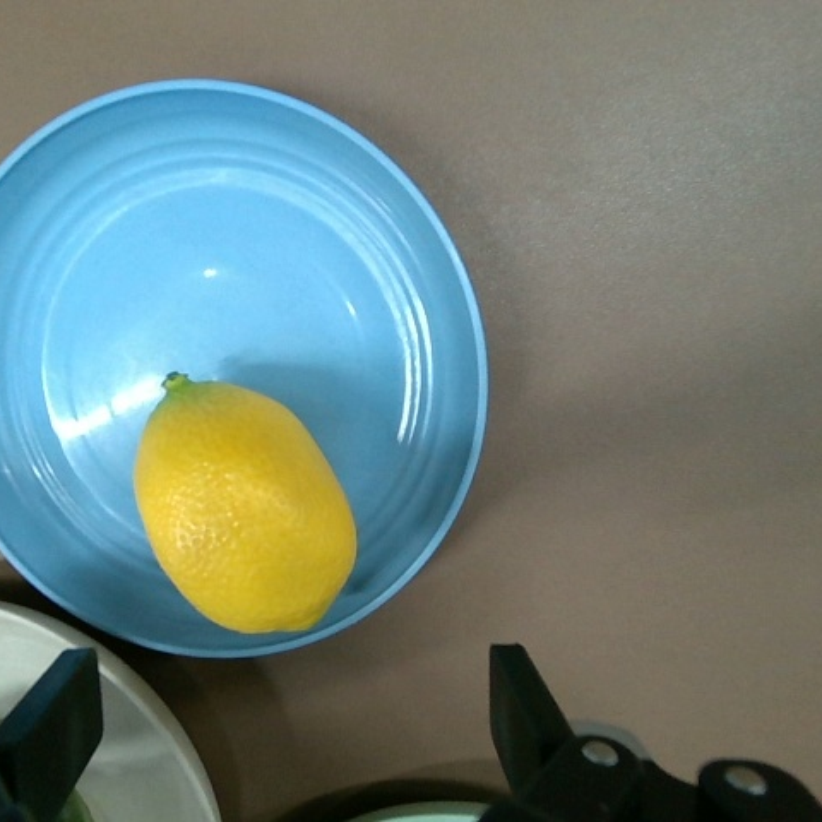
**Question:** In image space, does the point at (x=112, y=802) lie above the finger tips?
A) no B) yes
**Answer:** A

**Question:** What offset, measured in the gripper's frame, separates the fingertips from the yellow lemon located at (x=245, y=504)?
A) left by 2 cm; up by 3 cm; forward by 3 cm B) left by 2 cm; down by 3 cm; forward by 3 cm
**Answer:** A

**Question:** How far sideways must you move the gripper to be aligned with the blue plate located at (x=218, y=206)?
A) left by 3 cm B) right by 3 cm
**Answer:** A

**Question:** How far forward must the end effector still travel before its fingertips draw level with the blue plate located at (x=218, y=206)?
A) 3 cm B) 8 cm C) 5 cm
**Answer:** B

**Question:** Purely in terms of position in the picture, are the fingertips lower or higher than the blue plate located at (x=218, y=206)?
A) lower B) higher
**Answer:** A

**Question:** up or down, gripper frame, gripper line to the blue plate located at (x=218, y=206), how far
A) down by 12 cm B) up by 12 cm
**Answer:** B

